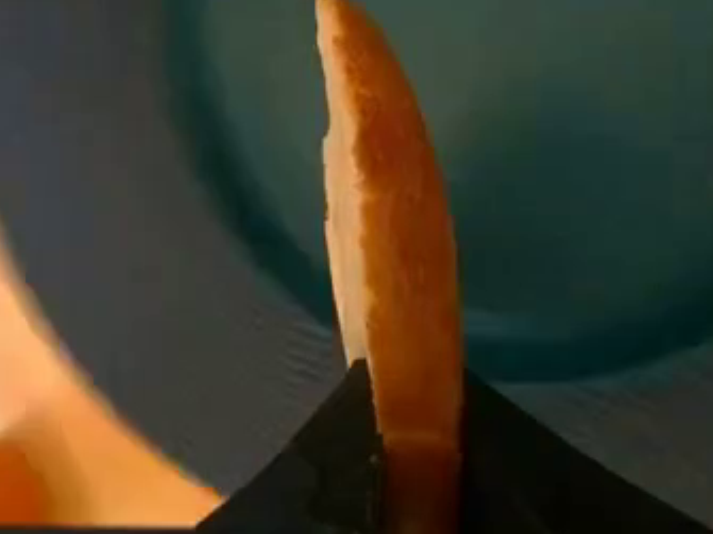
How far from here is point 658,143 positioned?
0.602ft

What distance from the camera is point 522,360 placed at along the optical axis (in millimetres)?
197

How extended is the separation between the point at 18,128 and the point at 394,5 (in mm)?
173

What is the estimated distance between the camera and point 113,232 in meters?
0.272

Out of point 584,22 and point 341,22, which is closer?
point 341,22

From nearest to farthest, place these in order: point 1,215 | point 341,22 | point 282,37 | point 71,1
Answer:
point 341,22 → point 282,37 → point 71,1 → point 1,215

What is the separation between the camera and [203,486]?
0.276m

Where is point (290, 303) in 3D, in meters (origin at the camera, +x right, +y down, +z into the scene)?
(-0.024, 0.013, 0.246)

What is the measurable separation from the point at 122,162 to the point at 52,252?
0.054 meters

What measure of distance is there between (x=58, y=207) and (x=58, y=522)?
5.76 inches

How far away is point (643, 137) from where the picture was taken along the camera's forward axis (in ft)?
0.606

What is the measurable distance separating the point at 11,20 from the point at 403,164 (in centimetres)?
25.5

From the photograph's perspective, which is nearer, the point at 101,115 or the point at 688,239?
the point at 688,239

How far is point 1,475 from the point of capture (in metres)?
0.303

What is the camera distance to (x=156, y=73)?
0.832 ft

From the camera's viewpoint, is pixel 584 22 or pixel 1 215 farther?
pixel 1 215

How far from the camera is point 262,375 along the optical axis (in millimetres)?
255

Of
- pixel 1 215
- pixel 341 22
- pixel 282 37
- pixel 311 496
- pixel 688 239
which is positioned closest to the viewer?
pixel 311 496

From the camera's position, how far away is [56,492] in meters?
0.312

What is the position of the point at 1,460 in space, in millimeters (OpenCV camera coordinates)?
(-163, 89, 309)

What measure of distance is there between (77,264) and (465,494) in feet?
0.789

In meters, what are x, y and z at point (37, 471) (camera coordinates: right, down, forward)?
(-0.149, 0.095, 0.315)
